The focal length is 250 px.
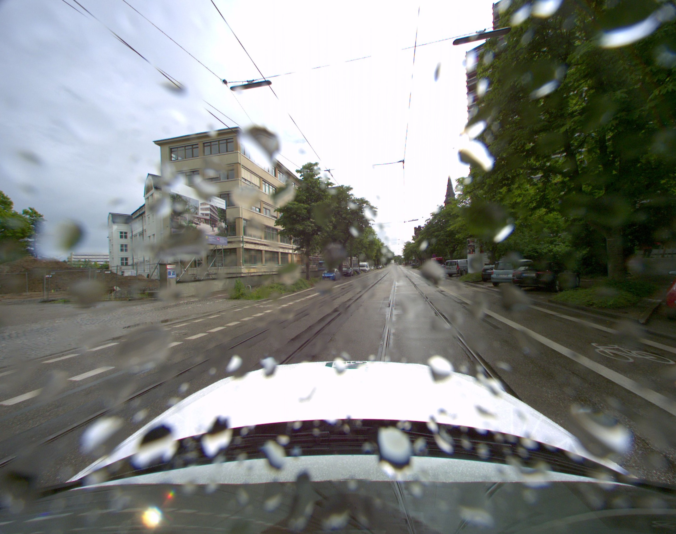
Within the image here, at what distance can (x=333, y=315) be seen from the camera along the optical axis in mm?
7940

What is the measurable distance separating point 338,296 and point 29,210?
3629 centimetres

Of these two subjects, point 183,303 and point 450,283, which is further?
point 450,283

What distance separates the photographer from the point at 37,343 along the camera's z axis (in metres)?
6.33

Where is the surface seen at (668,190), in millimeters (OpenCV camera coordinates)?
(15307, -3468, 11903)

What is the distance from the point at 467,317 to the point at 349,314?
341 cm

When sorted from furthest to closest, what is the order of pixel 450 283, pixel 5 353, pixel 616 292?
1. pixel 450 283
2. pixel 616 292
3. pixel 5 353

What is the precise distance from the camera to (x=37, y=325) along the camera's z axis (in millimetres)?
8019

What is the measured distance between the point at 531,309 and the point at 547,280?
15.4ft

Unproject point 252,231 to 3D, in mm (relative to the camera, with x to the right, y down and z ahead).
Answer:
(-13814, -5028, 38486)

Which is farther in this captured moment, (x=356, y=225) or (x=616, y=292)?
(x=356, y=225)

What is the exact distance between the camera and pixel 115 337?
21.7 feet

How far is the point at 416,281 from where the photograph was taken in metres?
21.7

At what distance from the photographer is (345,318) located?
738 cm

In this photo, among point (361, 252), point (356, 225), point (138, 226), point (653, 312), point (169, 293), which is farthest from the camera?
point (138, 226)

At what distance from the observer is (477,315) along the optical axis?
7114mm

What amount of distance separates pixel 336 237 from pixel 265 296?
60.5ft

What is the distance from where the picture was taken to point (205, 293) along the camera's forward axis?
1640cm

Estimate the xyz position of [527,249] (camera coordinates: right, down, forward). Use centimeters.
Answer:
(1786, -155, 2447)

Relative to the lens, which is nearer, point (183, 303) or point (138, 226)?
point (183, 303)

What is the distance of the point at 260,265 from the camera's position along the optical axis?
4006 cm

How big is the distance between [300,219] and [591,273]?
71.1 ft

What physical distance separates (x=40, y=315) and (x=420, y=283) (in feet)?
67.1
